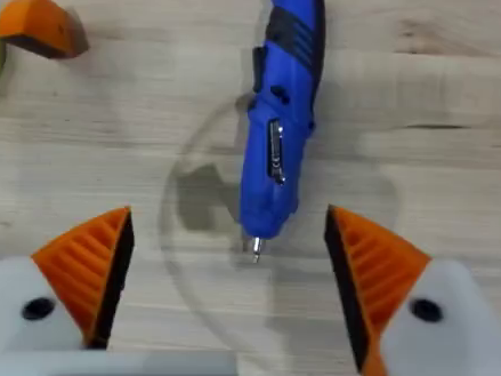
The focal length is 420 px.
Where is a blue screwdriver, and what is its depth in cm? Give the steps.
Position in the image: (290, 55)
Opposite edges: (250, 126), (313, 131)
Apparent span = √((313 − 250)² + (131 − 126)²) = 63 px
True span ≈ 5.0 cm
Distance from the camera = focal length × true span ÷ apparent span = 420 × 5.0 ÷ 63 = 33.3 cm
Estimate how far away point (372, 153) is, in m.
0.358
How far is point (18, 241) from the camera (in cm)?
38.2
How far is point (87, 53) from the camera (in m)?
0.354
